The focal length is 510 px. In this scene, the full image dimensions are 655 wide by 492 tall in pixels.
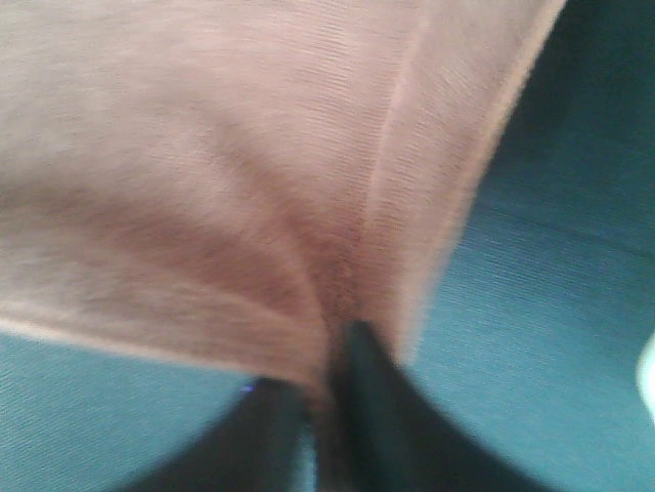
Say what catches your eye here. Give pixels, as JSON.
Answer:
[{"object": "towel", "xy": [236, 174]}]

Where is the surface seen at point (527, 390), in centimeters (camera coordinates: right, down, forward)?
(8.7, 7.0, 22.4)

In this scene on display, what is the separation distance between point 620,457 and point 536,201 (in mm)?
133

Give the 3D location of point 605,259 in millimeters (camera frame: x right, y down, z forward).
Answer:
(107, 12, 200)

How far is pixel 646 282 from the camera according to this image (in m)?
0.202

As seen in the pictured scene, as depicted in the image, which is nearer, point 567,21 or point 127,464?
point 567,21

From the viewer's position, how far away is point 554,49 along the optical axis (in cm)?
17.3

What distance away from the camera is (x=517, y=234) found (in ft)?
0.649

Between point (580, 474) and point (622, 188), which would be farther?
point (580, 474)

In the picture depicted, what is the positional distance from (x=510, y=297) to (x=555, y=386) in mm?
49

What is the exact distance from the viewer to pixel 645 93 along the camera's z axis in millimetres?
177

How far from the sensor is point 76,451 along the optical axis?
0.246 m

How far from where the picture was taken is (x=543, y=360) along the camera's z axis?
218 mm

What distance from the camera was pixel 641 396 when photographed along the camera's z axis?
22.1 centimetres

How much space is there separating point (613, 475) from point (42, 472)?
0.272 meters

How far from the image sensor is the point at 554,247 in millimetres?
199

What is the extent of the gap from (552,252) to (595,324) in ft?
0.125

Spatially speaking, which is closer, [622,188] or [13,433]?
[622,188]
